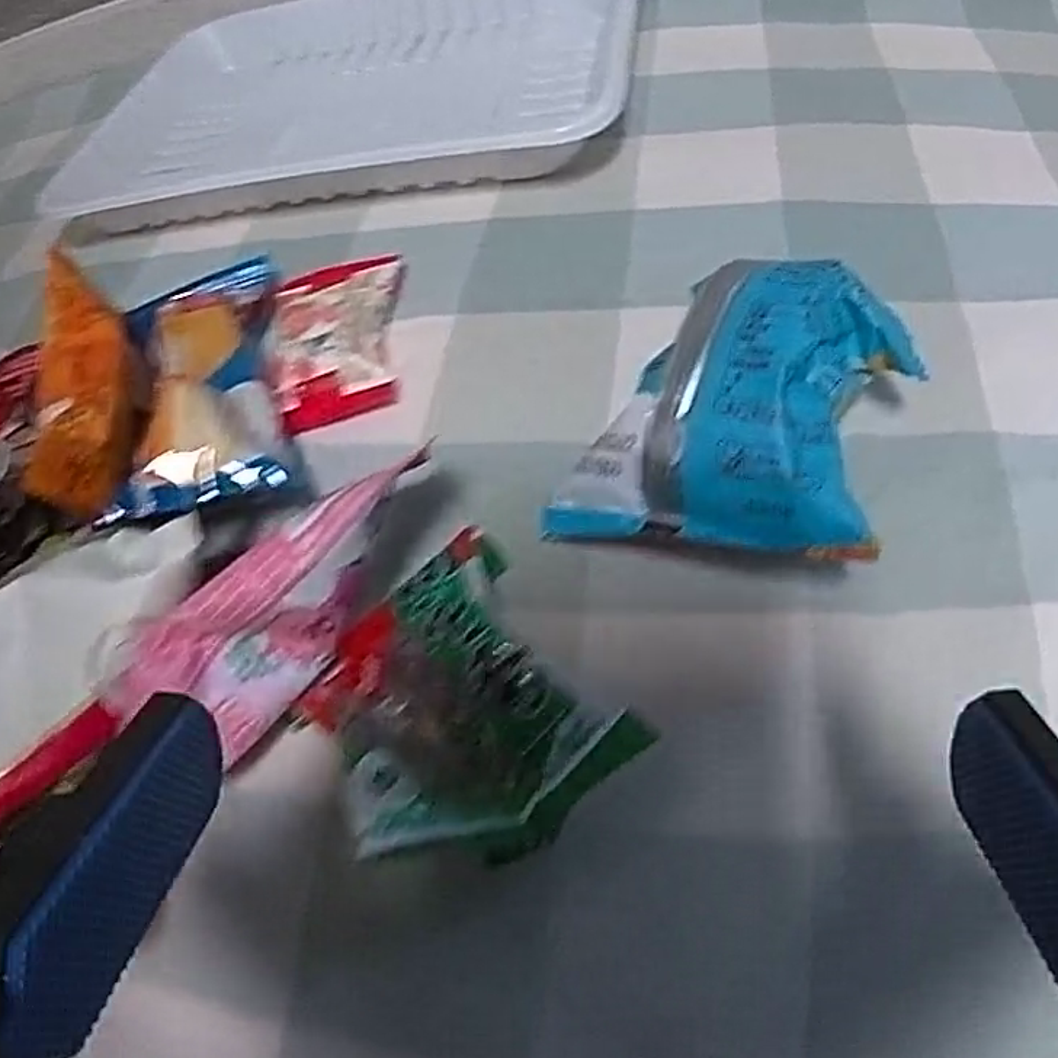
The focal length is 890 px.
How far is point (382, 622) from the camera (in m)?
0.203
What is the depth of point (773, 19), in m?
0.407
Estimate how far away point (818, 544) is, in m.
0.189
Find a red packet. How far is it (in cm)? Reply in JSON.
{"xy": [326, 345], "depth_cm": 27.3}
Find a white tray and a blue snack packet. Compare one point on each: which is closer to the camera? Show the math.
White tray: at (462, 76), depth ~ 41.2 cm
Blue snack packet: at (721, 449), depth ~ 19.2 cm
Depths: 19.2 < 41.2
Closer to the camera: blue snack packet
